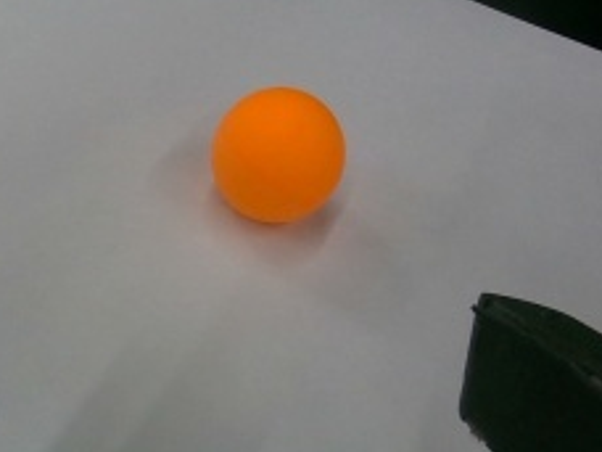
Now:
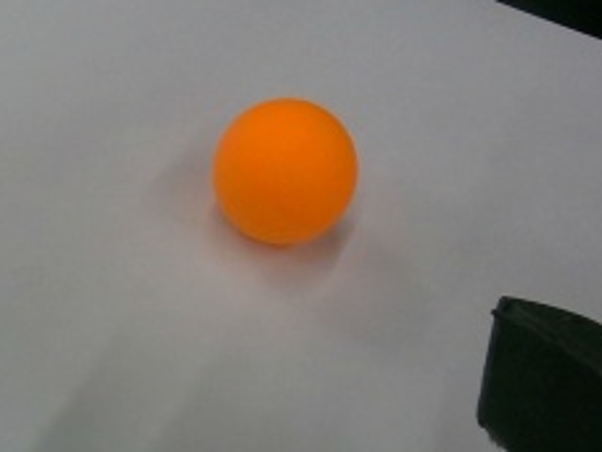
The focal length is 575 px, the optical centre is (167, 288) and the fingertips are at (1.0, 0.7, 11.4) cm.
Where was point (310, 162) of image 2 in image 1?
[301, 146]
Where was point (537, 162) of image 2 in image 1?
[516, 155]
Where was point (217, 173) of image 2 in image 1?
[215, 156]
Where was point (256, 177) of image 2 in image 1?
[251, 158]
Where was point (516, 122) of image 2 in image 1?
[497, 117]
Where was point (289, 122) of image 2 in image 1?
[283, 109]
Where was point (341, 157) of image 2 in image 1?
[331, 141]
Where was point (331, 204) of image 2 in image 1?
[321, 185]
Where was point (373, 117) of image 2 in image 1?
[363, 108]
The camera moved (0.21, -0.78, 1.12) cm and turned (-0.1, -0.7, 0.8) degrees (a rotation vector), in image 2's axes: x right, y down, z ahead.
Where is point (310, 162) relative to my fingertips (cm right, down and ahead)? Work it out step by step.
Match in image 1: (301, 146)
Lens distortion: small
Corrected for the turn = (301, 146) rotated by (0.1, 0.7, -0.8) degrees = (306, 143)
Parallax in y = 143 - 162 = -19 px
Pixels from centre = 143 - 288 = -145 px
Depth = (focal length * move down - pixels from centre * move ahead) / parallax = (575 * (-0.78) - (-145) * 1.12) / (-19) = (-448.5 - (-162.4)) / (-19) = -286.1 / (-19) = 15.1 cm
Right of the camera = (x - centre x) * depth / focal length = (310 - 167) * 15.1 / 575 = 3.8 cm
Down from the camera = (y - centre y) * depth / focal length = (162 - 288) * 15.1 / 575 = -3.3 cm
Offset = (right, down, depth) - fingertips = (3.8, -3.3, 15.1) - (1.0, 0.7, 11.4) = (2.8, -4.0, 3.7) cm
Between the fingers? no
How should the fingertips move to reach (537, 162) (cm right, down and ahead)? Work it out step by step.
Match in image 1: (516, 155)
Lens distortion: small
Corrected for the turn = (516, 155) rotated by (0.1, 0.7, -0.8) degrees = (524, 148)
Parallax in y = 148 - 162 = -14 px
Pixels from centre = 148 - 288 = -140 px
Depth = (focal length * move down - pixels from centre * move ahead) / parallax = (575 * (-0.78) - (-140) * 1.12) / (-14) = (-448.5 - (-156.8)) / (-14) = -291.7 / (-14) = 20.8 cm
Right of the camera = (x - centre x) * depth / focal length = (537 - 167) * 20.8 / 575 = 13.4 cm
Down from the camera = (y - centre y) * depth / focal length = (162 - 288) * 20.8 / 575 = -4.6 cm
Offset = (right, down, depth) - fingertips = (13.4, -4.6, 20.8) - (1.0, 0.7, 11.4) = (12.4, -5.3, 9.4) cm
Between the fingers? no
